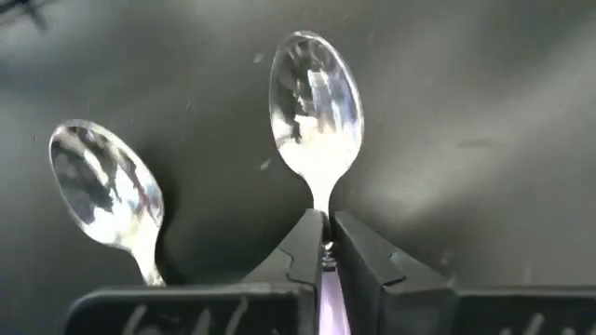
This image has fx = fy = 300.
Q1. Please report the distance between the lens and point (28, 70). In centimeters, please.
A1. 12.6

Q2. What's the distance from my viewpoint to point (369, 150)? In centimeters, please.
A2. 11.8

Q3. Tell me the distance between point (103, 196) and point (134, 102). In centimeters, please.
A3. 4.0

Q4. Let me know whether point (134, 102) is farther from the camera than 7.4 cm. (Y/N)
A4. Y

Q5. What's the range from the camera to point (296, 89)? In centimeters, please.
A5. 11.3

Q6. How far into the scene is point (103, 196), counting from the camera? In centimeters, please.
A6. 10.9

